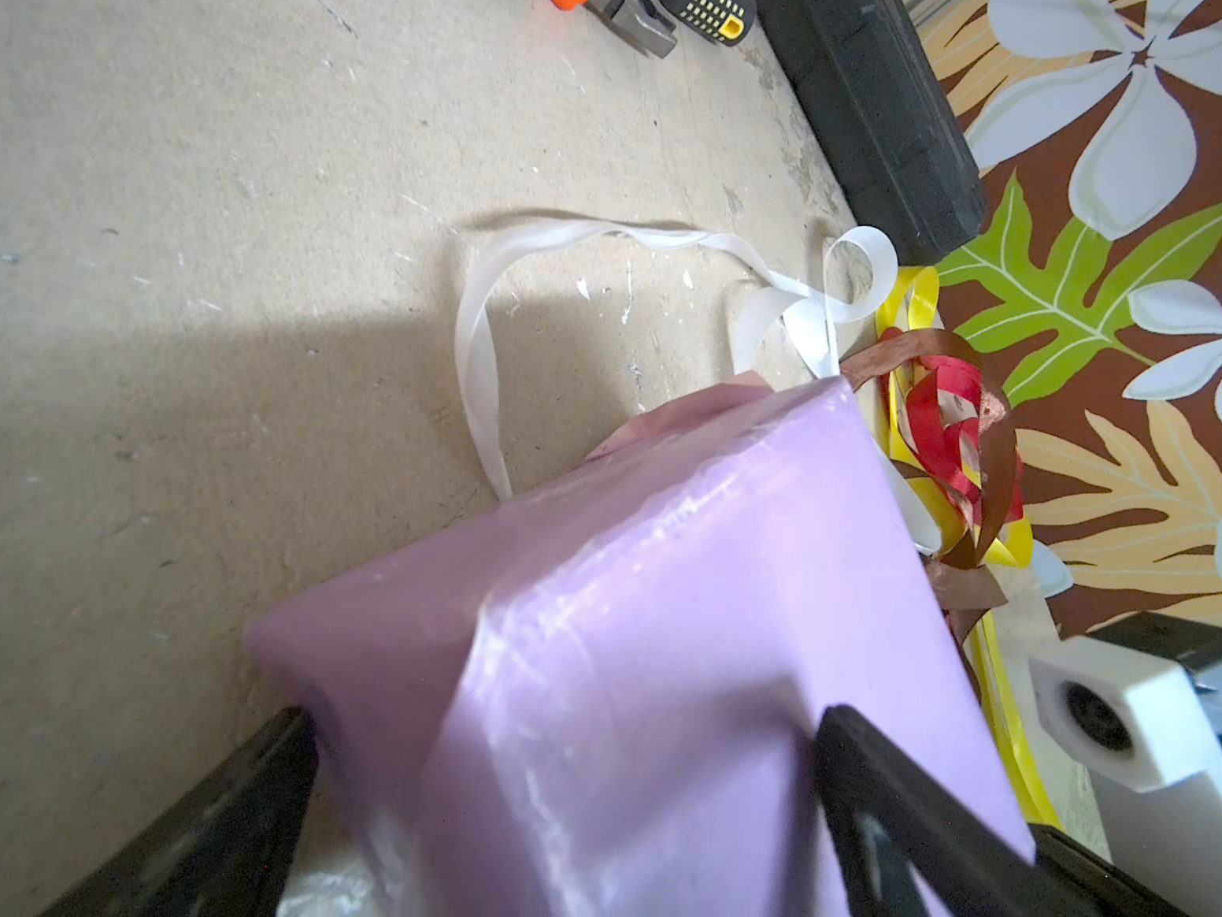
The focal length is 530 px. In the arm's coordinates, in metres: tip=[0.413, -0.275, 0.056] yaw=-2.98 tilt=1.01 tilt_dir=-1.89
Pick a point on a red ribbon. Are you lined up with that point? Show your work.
Red ribbon: at (935, 431)
Going straight down, the gripper lands at: (571, 739)
Error right in the image ≈ 0.361 m
Error up in the image ≈ 0.160 m
Image right, in the arm's axes = (cos(yaw), sin(yaw)) = (cos(-2.98), sin(-2.98)) = (-0.987, -0.161)
Image up, in the arm's axes = (-sin(yaw), cos(yaw)) = (0.161, -0.987)
Move = error right * image right + error up * image up = 0.361 * (-0.987, -0.161) + 0.160 * (0.161, -0.987) = (-0.331, -0.216) m
Target = tip + move = (0.413, -0.275) + (-0.331, -0.216) = (0.082, -0.491) m
Distance to move = sqrt((-0.331)^2 + (-0.216)^2) = 0.395 m
Lined up (within 0.02 m)? 0.395 >= 0.02, so no
